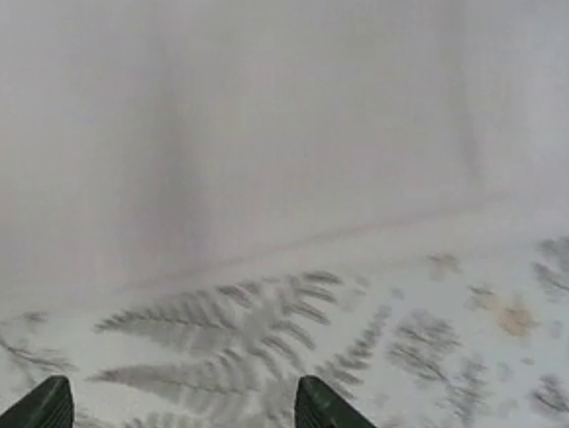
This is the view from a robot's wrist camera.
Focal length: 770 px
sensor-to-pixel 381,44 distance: 24.5 cm
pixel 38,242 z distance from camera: 23.1 cm
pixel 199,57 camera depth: 23.2 cm
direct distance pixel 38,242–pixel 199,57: 7.4 cm
